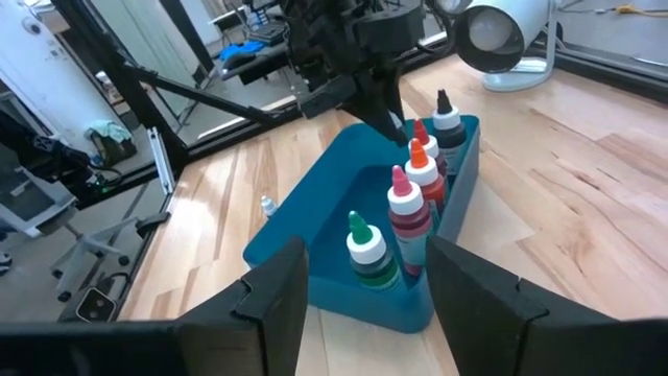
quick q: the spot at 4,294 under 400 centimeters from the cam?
yep
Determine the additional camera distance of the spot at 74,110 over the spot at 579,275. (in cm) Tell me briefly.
Roughly 326.8 centimeters farther from the camera.
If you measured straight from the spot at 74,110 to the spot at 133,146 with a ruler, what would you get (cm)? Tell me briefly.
My estimate is 68.7 centimeters.
